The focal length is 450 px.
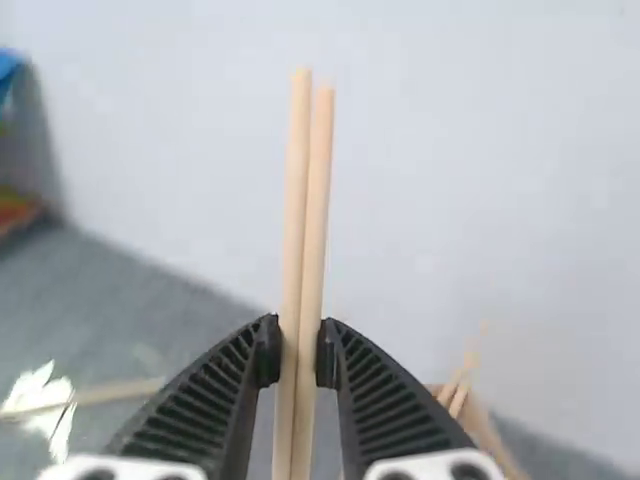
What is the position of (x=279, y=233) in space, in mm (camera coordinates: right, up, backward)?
(-33, 1, -423)

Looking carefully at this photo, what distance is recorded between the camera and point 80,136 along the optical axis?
0.458 metres

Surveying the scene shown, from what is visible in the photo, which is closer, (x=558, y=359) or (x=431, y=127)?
(x=431, y=127)

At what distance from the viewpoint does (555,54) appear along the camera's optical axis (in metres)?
0.256

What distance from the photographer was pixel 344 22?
0.293 m

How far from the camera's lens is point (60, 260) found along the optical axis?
489 mm

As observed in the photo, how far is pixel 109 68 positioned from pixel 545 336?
426mm

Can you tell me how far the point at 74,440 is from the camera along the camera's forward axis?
353 millimetres

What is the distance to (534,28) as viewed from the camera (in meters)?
0.253

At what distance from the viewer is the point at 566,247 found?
0.315 m

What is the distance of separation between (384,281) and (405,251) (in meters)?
0.042

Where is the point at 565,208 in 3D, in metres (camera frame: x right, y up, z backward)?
(0.165, 0.017, -0.300)

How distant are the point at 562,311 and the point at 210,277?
33.5 cm

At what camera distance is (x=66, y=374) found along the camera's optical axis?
0.393 meters

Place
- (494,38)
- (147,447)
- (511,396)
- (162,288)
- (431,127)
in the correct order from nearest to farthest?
(147,447) → (494,38) → (431,127) → (511,396) → (162,288)

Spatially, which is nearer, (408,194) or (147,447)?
(147,447)

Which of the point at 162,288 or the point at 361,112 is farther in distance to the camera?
the point at 162,288

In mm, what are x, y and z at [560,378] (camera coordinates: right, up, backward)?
(205, -120, -380)

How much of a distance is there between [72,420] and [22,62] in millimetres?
329

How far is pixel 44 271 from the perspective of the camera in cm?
47.5

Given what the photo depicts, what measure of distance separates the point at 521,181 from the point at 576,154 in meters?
0.035

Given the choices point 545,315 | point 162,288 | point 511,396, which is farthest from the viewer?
point 162,288

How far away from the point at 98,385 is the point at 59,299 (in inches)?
4.42
